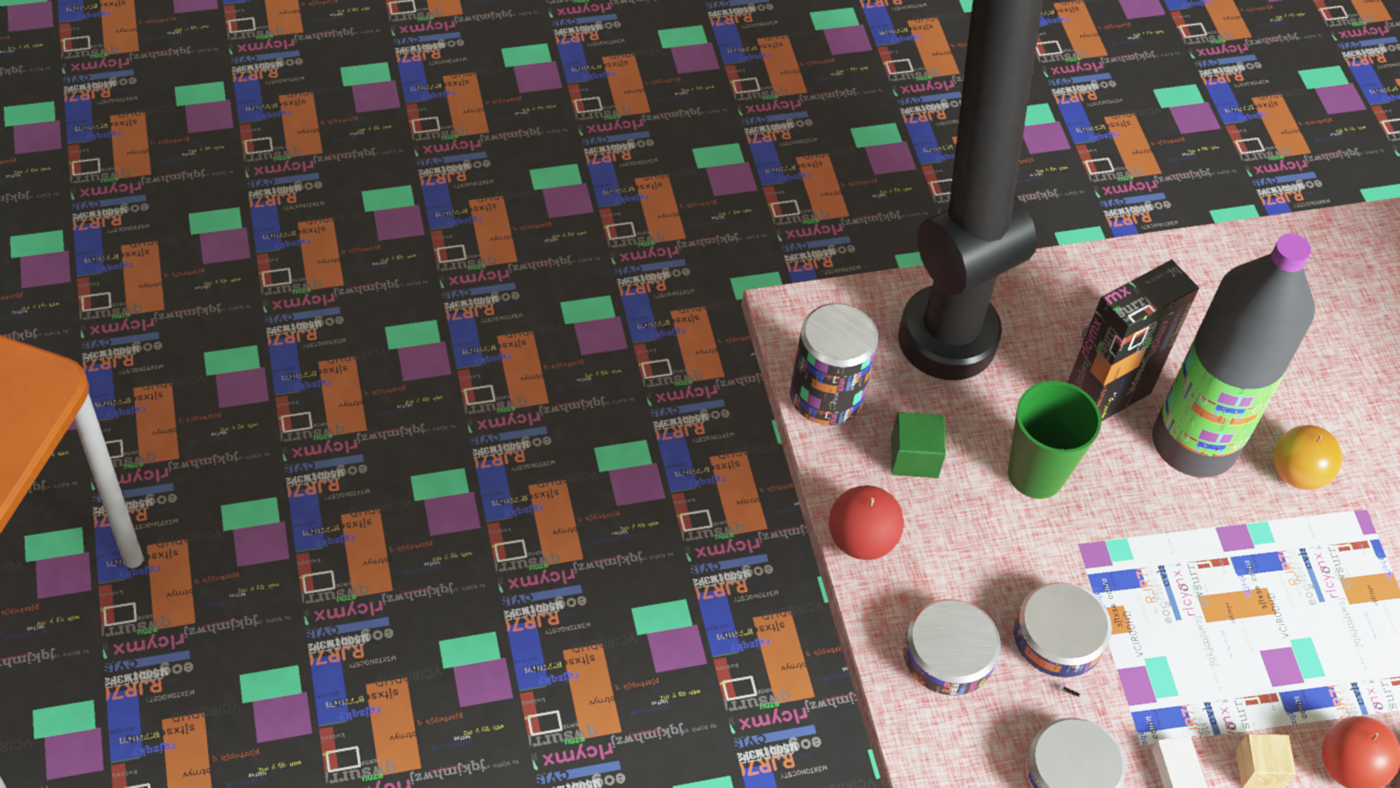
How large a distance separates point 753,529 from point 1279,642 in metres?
1.200

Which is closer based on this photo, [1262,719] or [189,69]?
[1262,719]

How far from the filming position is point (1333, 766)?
1757 millimetres

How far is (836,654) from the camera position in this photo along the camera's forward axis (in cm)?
286.4

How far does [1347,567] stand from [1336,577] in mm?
17

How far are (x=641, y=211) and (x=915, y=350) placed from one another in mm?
1368

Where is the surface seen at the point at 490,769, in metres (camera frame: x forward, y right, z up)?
(2.729, -0.287, -0.514)

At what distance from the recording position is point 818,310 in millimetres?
1906

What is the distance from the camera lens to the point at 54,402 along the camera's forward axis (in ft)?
8.108

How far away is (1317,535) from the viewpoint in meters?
1.932

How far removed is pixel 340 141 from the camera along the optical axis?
3336 millimetres

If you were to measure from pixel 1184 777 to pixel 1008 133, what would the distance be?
589 mm

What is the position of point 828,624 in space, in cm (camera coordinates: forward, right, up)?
(289.0, 18.6, -33.4)

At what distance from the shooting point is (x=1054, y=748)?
1749 mm

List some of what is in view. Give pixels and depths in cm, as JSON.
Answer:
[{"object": "can", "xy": [951, 647], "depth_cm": 179.8}]

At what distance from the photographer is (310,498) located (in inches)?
116.08

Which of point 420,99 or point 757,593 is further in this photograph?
point 420,99
